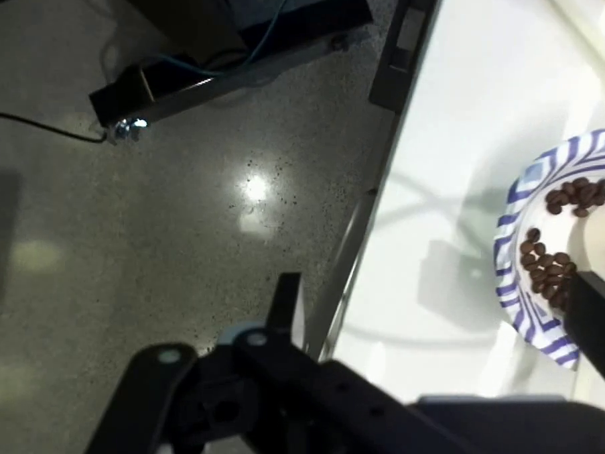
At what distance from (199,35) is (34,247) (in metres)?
0.753

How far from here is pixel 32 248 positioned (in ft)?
4.117

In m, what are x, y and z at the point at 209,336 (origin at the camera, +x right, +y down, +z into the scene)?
(-0.227, 0.272, 1.239)

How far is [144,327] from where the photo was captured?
125.0 centimetres

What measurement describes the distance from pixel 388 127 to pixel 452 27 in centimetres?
85.2

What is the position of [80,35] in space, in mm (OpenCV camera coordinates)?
(-513, -446, 1194)

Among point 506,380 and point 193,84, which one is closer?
point 506,380

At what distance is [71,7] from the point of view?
1191mm

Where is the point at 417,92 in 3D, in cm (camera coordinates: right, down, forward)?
(7.6, -8.9, 31.8)

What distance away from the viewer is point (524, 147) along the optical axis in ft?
1.032

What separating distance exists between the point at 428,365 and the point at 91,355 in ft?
3.725

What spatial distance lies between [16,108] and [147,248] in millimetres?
446

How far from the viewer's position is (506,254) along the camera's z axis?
284 millimetres

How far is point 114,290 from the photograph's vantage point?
49.14 inches

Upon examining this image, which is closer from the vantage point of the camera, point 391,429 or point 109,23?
point 391,429

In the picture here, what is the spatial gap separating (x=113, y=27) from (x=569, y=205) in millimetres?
1154

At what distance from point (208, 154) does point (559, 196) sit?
985 mm

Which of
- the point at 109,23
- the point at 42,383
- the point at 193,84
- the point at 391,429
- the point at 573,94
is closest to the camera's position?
the point at 391,429

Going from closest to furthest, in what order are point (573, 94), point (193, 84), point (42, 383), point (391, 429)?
point (391, 429), point (573, 94), point (193, 84), point (42, 383)

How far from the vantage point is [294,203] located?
1188 mm

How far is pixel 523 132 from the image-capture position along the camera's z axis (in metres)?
0.314

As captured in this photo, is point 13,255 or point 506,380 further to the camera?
point 13,255

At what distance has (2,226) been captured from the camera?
1.256 meters
